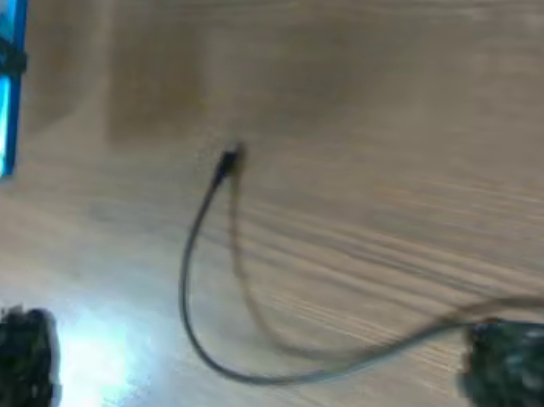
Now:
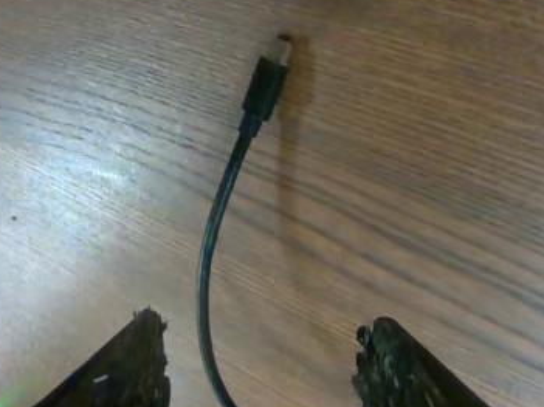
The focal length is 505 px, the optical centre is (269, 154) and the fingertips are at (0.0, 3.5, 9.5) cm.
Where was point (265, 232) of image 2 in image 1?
[222, 246]
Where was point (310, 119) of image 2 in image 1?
[253, 181]
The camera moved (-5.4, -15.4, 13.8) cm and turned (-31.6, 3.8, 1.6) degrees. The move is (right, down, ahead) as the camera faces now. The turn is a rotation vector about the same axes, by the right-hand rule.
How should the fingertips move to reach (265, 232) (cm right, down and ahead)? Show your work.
Match in image 1: (222, 246)
Lens distortion: small
With the camera's turn undone = (222, 246) rotated by (31.6, -3.8, -1.6) degrees = (182, -41)
Parallax in y = -41 - 232 = -273 px
Pixels from centre = -41 - 154 = -195 px
Depth = (focal length · move down - pixels from centre · move ahead) / parallax = (505 · (-15.4) - (-195) · 13.8) / (-273) = (-7777 - (-2691)) / (-273) = -5086 / (-273) = 18.6 cm
Right of the camera = (x - centre x) · depth / focal length = (265 - 269) · 18.6 / 505 = -0.1 cm
Down from the camera = (y - centre y) · depth / focal length = (232 - 154) · 18.6 / 505 = 2.9 cm
Offset = (right, down, depth) - fingertips = (-0.1, 2.9, 18.6) - (0.0, 3.5, 9.5) = (-0.1, -0.6, 9.1) cm
Would the fingertips close on that exact spot? no
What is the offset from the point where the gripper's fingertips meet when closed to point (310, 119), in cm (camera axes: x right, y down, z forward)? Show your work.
Match in image 1: (253, 181)
Lens distortion: small
With the camera's turn undone = (253, 181) rotated by (31.6, -3.8, -1.6) degrees = (210, -120)
Parallax in y = -120 - 119 = -239 px
Pixels from centre = -120 - 154 = -274 px
Depth = (focal length · move down - pixels from centre · move ahead) / parallax = (505 · (-15.4) - (-274) · 13.8) / (-239) = (-7777 - (-3781.2)) / (-239) = -3995.8 / (-239) = 16.7 cm
Right of the camera = (x - centre x) · depth / focal length = (310 - 269) · 16.7 / 505 = 1.4 cm
Down from the camera = (y - centre y) · depth / focal length = (119 - 154) · 16.7 / 505 = -1.2 cm
Offset = (right, down, depth) - fingertips = (1.4, -1.2, 16.7) - (0.0, 3.5, 9.5) = (1.4, -4.7, 7.2) cm
Would the fingertips close on that exact spot? no
